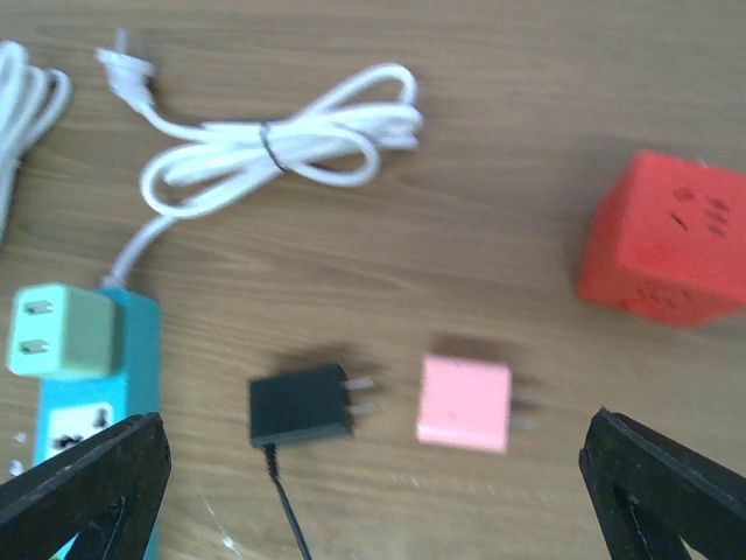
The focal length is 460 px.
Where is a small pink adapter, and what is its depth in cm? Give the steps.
Position in the image: (464, 397)
Edges: (421, 399), (510, 409)
Apparent span = √((510 − 421)² + (409 − 399)²) = 90 px
True span ≈ 4.2 cm
Distance = focal length × true span ÷ apparent span = 460 × 4.2 ÷ 90 = 21.5 cm
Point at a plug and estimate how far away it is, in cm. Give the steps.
Position in the image: (63, 326)
Edges: (60, 379), (62, 285)
Apparent span = √((62 − 60)² + (379 − 285)²) = 94 px
True span ≈ 4.4 cm
Distance = focal length × true span ÷ apparent span = 460 × 4.4 ÷ 94 = 21.5 cm
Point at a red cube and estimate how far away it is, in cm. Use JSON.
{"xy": [664, 261], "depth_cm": 19.4}
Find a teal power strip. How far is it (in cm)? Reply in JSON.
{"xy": [76, 408], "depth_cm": 23.6}
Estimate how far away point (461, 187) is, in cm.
27.9
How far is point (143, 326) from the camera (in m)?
0.261
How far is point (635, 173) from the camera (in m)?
0.210
